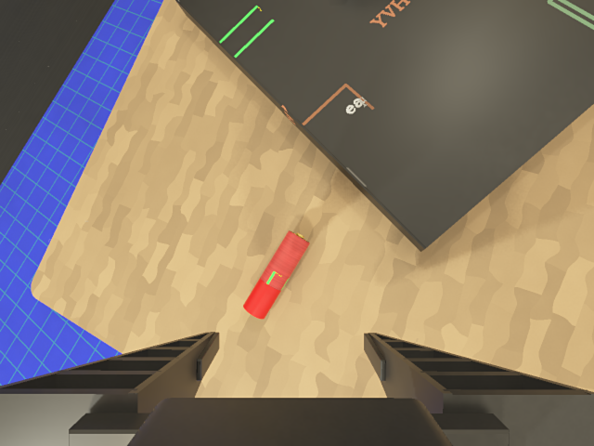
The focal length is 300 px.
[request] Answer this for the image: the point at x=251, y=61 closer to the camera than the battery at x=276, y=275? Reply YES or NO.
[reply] NO
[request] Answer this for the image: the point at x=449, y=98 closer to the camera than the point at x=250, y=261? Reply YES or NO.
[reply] YES
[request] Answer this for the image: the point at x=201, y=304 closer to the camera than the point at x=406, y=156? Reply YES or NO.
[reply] NO
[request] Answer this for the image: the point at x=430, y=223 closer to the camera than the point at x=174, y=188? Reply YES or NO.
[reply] YES
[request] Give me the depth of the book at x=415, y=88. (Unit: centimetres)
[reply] 16.3
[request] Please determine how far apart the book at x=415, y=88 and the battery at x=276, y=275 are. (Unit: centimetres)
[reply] 12.6
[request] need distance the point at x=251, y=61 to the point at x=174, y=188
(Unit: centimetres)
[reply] 9.8
